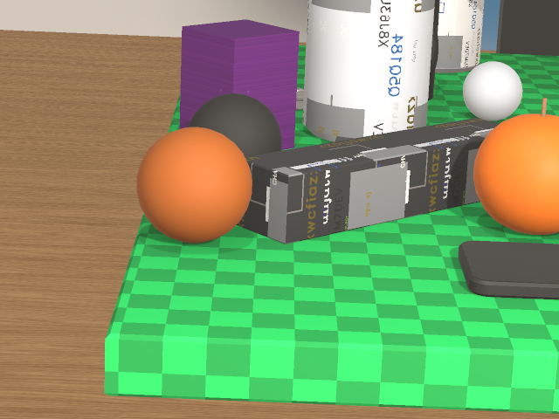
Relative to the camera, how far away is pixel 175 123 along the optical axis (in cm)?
111.2

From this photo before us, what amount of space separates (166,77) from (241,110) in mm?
3857

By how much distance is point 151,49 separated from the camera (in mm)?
5173

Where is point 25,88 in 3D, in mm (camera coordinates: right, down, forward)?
(-716, -341, 4526)

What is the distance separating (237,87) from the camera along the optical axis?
1.012 meters

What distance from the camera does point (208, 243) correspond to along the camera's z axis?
850 millimetres

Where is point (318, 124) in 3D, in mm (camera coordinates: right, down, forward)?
(26, -57, 1078)

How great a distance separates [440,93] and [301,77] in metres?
0.115

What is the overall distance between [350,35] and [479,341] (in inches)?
14.54

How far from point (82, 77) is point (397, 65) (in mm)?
3722

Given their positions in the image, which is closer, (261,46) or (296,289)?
(296,289)

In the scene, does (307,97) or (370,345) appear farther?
(307,97)

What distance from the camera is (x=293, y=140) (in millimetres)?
1056

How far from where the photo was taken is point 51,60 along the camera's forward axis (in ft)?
16.163

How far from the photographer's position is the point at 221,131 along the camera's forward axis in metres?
0.923

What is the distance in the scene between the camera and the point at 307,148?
0.900 meters

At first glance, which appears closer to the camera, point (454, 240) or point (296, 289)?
point (296, 289)
